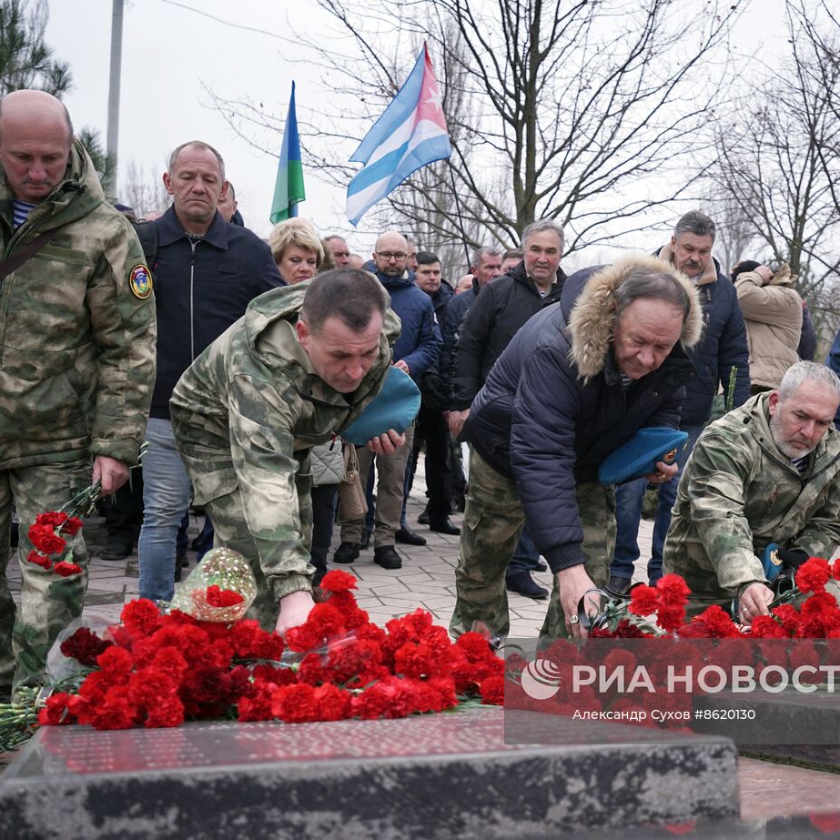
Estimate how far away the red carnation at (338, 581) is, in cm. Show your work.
Edge pixels: (319, 585), (357, 580)
Actual size: about 10.3 cm
Apparent size = sqrt((357 - 319)^2 + (585 - 580)^2) = 38 px
Focal length: about 1120 px
Depth = focal length * actual size / apparent size = 1120 * 10.3 / 38 = 303.6 cm
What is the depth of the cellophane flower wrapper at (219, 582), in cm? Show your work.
Edge pixels: (174, 592), (257, 592)
Actual size: about 21.6 cm
Apparent size = 257 - 174 = 83 px
Depth = focal length * actual size / apparent size = 1120 * 21.6 / 83 = 291.5 cm
